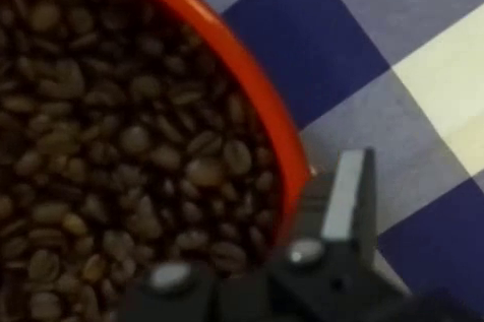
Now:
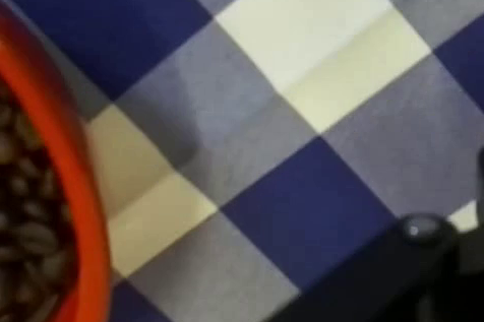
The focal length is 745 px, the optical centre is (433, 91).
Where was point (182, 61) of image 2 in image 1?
[358, 103]
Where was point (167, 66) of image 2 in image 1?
[345, 107]
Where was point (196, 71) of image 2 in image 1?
[370, 113]
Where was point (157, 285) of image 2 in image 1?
hidden
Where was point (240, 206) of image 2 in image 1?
[395, 237]
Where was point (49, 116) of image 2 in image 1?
[290, 144]
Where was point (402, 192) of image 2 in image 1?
out of view
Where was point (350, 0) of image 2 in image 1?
out of view
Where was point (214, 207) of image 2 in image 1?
hidden
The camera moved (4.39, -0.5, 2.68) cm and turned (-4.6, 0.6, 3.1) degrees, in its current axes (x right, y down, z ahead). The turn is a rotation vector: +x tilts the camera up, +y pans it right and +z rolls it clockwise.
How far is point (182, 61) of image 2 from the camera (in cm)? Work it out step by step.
Match in image 1: (358, 103)
Lens distortion: small
Without the rotation = (358, 103) rotated by (4.6, -0.6, -3.1) degrees = (349, 47)
Shift in x = 349 - 182 = 167 px
Pixels from centre = 349 - 433 = -84 px
Depth = (focal length * move right - pixels from centre * move ahead) / shift = (745 * 4.39 - (-84) * 2.68) / 167 = (3270.55 - (-225.12)) / 167 = 3495.67 / 167 = 20.9 cm
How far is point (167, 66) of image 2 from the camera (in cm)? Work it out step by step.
Match in image 1: (345, 107)
Lens distortion: small
Without the rotation = (345, 107) rotated by (4.6, -0.6, -3.1) degrees = (336, 52)
Shift in x = 336 - 167 = 169 px
Pixels from centre = 336 - 433 = -97 px
Depth = (focal length * move right - pixels from centre * move ahead) / shift = (745 * 4.39 - (-97) * 2.68) / 169 = (3270.55 - (-259.96)) / 169 = 3530.51 / 169 = 20.9 cm
